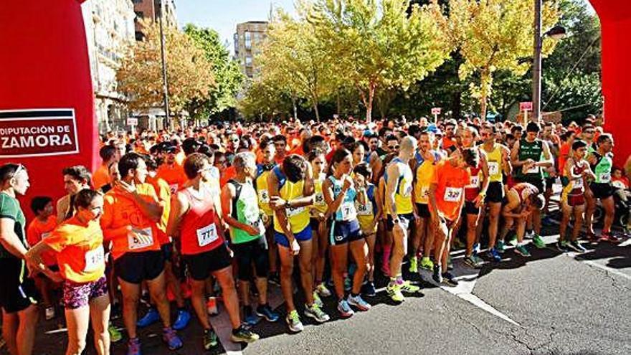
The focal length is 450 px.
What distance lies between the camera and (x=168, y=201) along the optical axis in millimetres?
4773

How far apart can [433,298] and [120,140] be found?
23.9 feet

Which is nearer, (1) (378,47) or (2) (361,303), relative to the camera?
(2) (361,303)

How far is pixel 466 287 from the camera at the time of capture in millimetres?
5742

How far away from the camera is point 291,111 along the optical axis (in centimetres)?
4706

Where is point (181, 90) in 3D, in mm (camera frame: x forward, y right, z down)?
(26672, -8030, -5182)

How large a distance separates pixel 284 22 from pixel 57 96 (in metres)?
27.2

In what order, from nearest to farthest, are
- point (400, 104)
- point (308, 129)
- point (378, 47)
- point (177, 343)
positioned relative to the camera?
point (177, 343) → point (308, 129) → point (378, 47) → point (400, 104)

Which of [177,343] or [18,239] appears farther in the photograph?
[177,343]

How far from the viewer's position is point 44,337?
489 centimetres

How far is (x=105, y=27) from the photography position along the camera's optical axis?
44844 mm

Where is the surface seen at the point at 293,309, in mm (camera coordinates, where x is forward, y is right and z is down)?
(4871, -239, 1439)

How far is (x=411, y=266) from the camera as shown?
6.36 m

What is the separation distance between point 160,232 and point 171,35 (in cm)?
2673

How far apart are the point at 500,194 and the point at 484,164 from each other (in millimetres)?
825

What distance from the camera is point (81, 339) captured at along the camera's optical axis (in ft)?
12.1

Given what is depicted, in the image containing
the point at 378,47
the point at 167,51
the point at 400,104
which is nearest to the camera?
the point at 378,47

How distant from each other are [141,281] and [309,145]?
304 centimetres

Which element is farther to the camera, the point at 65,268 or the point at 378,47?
the point at 378,47

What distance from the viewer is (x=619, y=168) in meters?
8.73

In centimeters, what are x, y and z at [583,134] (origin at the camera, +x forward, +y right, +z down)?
(779, 467, -75)

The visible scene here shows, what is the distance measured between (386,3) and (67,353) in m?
19.1

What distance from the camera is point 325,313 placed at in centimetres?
510
